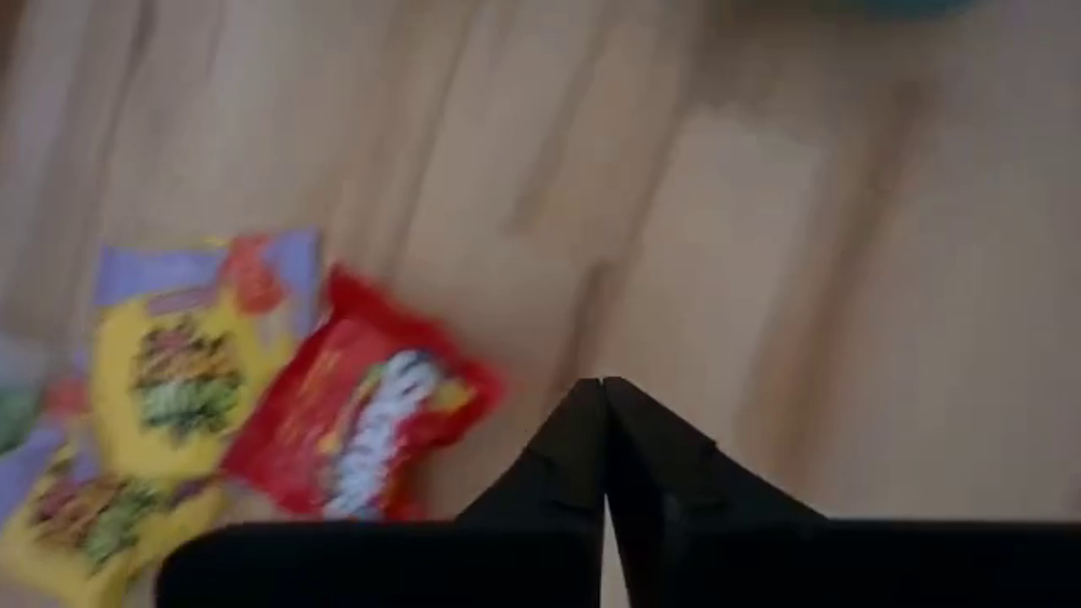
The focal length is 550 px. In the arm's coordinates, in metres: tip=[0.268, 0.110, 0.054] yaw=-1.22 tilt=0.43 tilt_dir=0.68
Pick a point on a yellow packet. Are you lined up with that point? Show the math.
Yellow packet: pixel (190, 355)
Spot straight below the gripper: (605, 385)
Offset right in the picture: about -0.132 m
Offset up in the picture: about 0.009 m
Picture right, in the arm's axes = (cos(yaw), sin(yaw)) = (cos(-1.22), sin(-1.22)) = (0.344, -0.939)
Picture up, in the arm's axes = (-sin(yaw), cos(yaw)) = (0.939, 0.344)
Move = offset right * picture right + offset up * picture up = -0.132 * (0.344, -0.939) + 0.009 * (0.939, 0.344) = (-0.037, 0.127) m
Target = tip + move = (0.268, 0.110) + (-0.037, 0.127) = (0.231, 0.237) m
Distance to move = sqrt((-0.037)^2 + 0.127^2) = 0.132 m
Lined up (within 0.02 m)? 0.132 >= 0.02, so no
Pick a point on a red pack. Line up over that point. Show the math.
Red pack: pixel (377, 396)
Spot straight below the gripper: (605, 385)
Offset right in the picture: about -0.064 m
Offset up in the picture: about -0.002 m
Picture right, in the arm's axes = (cos(yaw), sin(yaw)) = (cos(-1.22), sin(-1.22)) = (0.344, -0.939)
Picture up, in the arm's axes = (-sin(yaw), cos(yaw)) = (0.939, 0.344)
Move = offset right * picture right + offset up * picture up = -0.064 * (0.344, -0.939) + (-0.002) * (0.939, 0.344) = (-0.024, 0.059) m
Target = tip + move = (0.268, 0.110) + (-0.024, 0.059) = (0.244, 0.169) m
Distance to move = sqrt((-0.024)^2 + 0.059^2) = 0.064 m
Already lined up (within 0.02 m)? 0.064 >= 0.02, so no
